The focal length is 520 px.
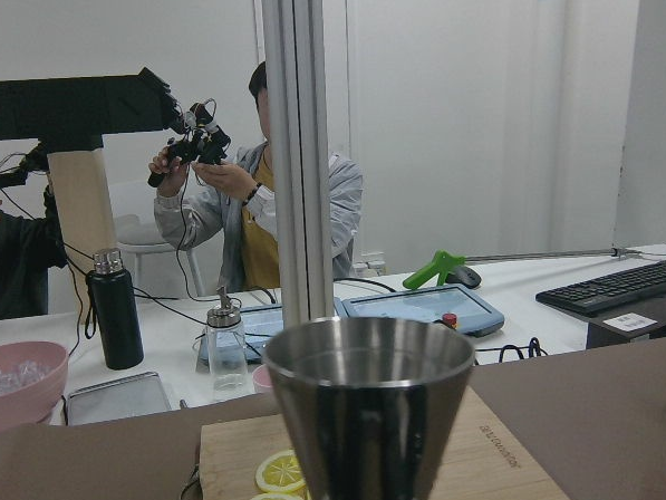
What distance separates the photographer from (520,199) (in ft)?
8.629

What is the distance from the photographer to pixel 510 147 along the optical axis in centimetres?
266.7

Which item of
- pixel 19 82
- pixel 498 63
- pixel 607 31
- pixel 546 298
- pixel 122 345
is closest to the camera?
pixel 122 345

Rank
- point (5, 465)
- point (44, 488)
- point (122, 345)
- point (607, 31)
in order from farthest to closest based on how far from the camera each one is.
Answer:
point (607, 31) → point (122, 345) → point (5, 465) → point (44, 488)

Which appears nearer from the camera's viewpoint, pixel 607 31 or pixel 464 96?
pixel 607 31

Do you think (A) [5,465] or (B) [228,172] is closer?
(A) [5,465]

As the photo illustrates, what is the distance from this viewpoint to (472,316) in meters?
1.062

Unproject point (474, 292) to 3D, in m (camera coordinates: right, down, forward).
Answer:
(0.318, 0.096, 1.170)

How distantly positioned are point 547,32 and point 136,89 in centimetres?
190.4

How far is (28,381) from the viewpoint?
2.701ft

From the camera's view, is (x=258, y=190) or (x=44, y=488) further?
(x=258, y=190)

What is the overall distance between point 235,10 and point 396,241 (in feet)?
4.425

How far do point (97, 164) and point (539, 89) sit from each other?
6.470ft

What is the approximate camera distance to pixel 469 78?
2.586 metres

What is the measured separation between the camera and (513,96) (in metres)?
2.594

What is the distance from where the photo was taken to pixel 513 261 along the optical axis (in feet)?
4.947

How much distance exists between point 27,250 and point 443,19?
2046mm

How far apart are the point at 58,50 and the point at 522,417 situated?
2.325 m

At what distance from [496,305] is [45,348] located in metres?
0.918

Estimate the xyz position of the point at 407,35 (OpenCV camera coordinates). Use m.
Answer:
(0.353, -1.015, 2.461)

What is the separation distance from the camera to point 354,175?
1.512m

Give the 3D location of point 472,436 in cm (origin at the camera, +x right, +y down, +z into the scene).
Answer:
(14.8, 19.9, 55.4)

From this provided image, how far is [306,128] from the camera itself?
0.569 meters
